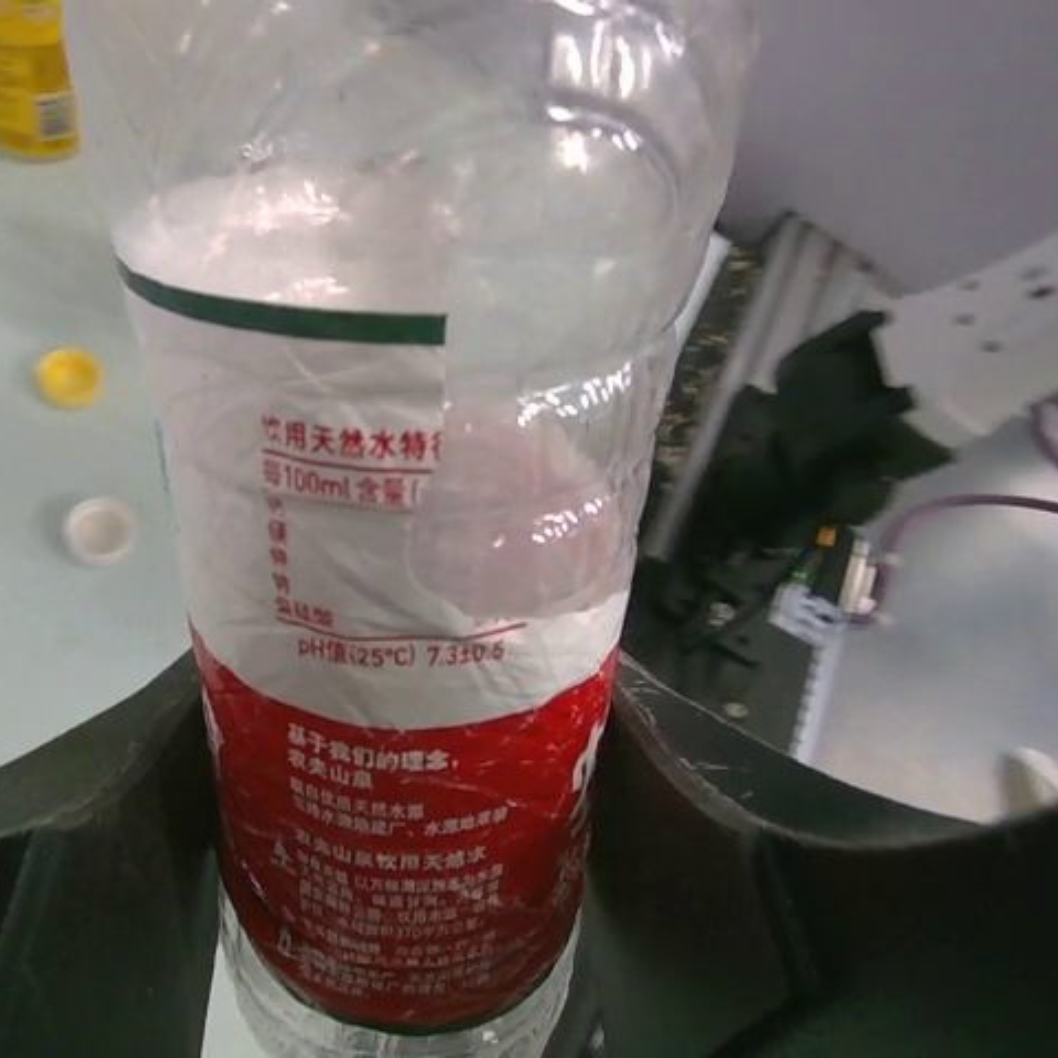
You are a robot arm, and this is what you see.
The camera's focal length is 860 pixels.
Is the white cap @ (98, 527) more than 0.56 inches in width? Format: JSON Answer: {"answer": true}
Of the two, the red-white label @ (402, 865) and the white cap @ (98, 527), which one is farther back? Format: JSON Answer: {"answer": "white cap"}
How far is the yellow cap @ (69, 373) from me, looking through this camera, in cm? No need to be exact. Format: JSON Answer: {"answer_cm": 44}
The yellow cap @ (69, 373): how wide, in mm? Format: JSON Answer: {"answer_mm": 31}
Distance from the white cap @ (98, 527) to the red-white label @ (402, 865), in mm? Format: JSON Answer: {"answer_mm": 363}
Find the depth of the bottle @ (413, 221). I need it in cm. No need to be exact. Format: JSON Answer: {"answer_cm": 6}
